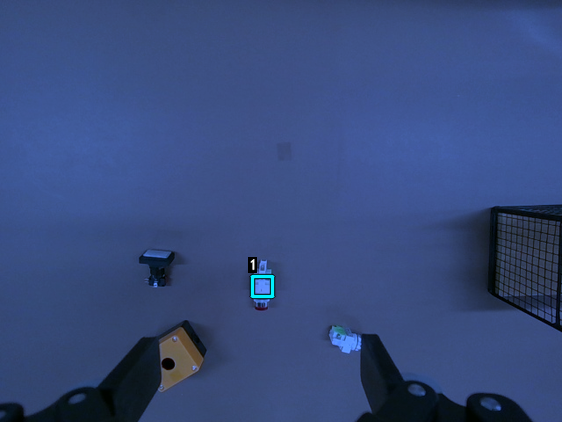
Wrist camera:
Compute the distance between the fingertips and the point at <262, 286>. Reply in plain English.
Measured from the fingertips, the point at <262, 286> is 40.6 centimeters away.
